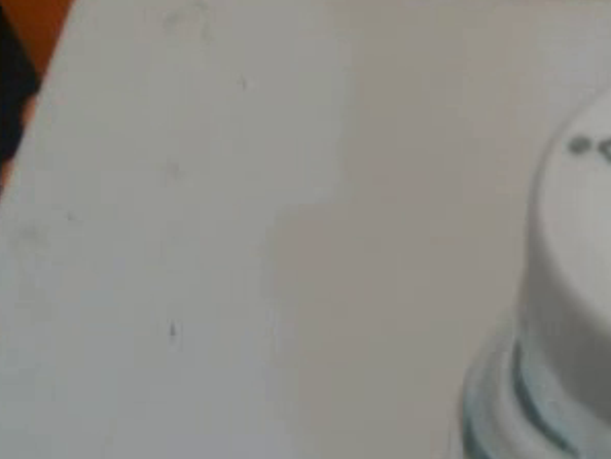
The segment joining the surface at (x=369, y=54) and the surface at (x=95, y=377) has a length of 18.7 cm.
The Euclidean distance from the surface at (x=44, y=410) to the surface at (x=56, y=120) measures 14.0 cm.
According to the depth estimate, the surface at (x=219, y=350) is 49.0 cm from the camera.
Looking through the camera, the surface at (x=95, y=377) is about 49.2 cm away.
